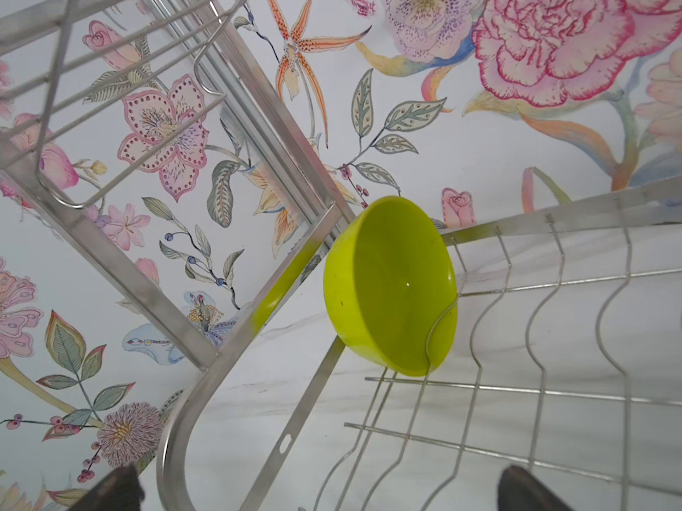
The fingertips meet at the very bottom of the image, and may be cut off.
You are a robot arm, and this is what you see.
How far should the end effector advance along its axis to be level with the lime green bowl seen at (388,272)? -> 0.177m
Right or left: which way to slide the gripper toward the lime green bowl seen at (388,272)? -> right
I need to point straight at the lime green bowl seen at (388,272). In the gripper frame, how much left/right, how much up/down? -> 0.056m right, then 0.029m down
